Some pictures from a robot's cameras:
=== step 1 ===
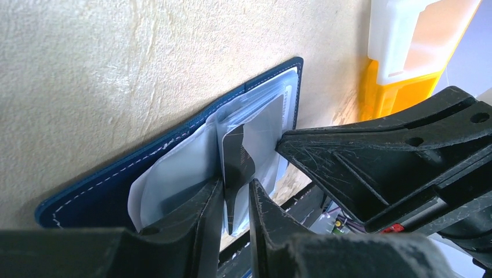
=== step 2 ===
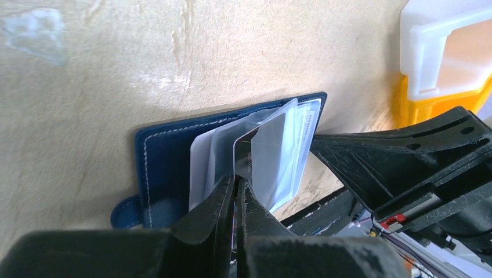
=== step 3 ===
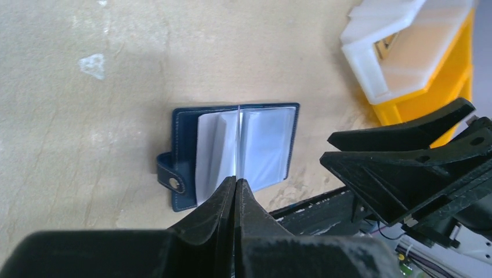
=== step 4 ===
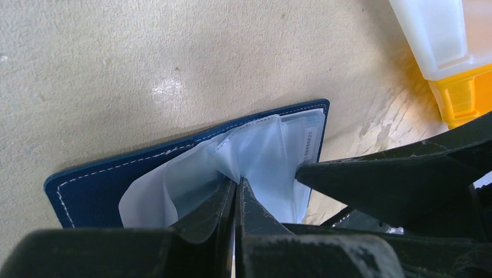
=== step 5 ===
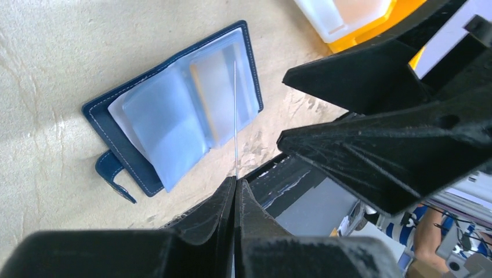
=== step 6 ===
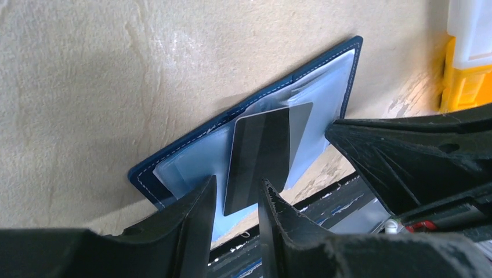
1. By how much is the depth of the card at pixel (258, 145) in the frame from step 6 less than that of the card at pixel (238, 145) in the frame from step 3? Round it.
10 cm
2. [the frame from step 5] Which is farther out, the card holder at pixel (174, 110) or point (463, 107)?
The card holder at pixel (174, 110)
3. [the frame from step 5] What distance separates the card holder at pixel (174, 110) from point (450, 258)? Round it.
~91 cm
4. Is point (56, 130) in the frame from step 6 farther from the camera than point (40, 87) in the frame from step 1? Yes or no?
Yes
